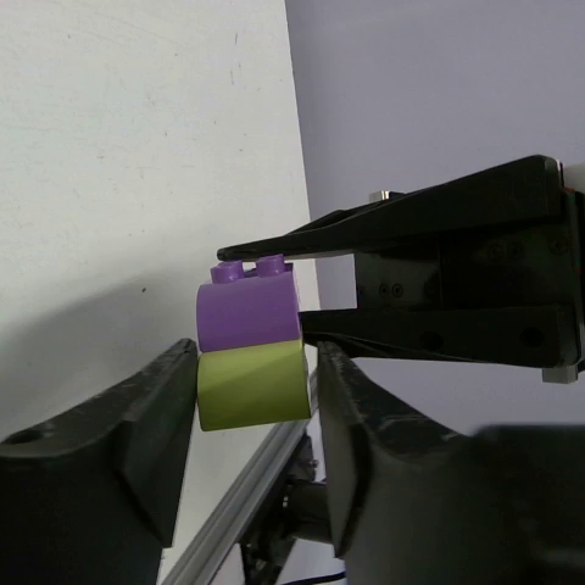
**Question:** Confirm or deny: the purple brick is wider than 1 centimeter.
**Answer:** yep

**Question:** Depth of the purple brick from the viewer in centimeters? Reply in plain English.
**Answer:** Along the camera's viewing axis, the purple brick is 15.0 centimeters out.

